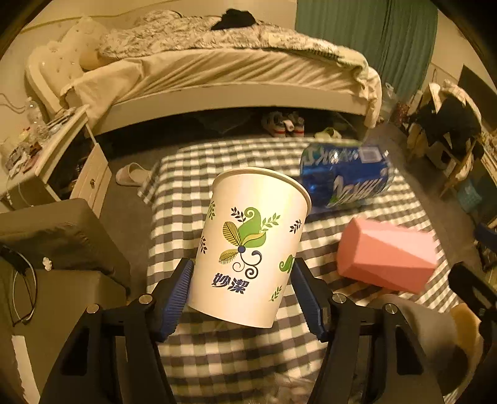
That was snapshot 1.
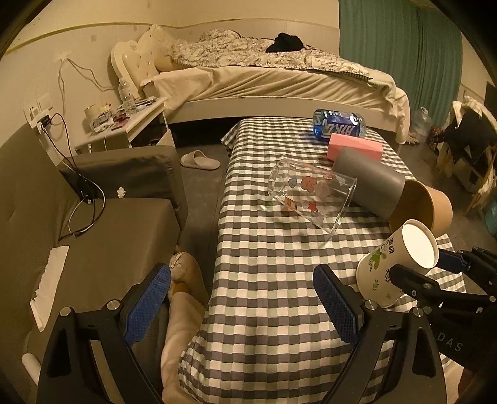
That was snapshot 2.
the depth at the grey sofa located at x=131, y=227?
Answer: 51.1 cm
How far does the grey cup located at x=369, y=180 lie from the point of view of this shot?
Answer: 20.5 cm
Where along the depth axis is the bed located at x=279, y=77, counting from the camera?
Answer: 94.3 cm
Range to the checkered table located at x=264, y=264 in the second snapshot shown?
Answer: 20.2 cm
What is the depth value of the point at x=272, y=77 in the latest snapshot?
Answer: 94.5 cm
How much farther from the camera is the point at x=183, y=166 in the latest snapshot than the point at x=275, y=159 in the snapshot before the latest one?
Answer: 97.6 cm
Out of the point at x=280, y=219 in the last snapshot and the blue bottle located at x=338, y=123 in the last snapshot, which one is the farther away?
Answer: The blue bottle located at x=338, y=123 in the last snapshot
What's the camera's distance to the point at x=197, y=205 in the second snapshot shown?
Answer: 98.5 cm
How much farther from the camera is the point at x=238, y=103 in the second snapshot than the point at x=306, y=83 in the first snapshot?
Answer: 21.6 cm
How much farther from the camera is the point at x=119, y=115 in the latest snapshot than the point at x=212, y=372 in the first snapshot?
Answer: 66.9 cm
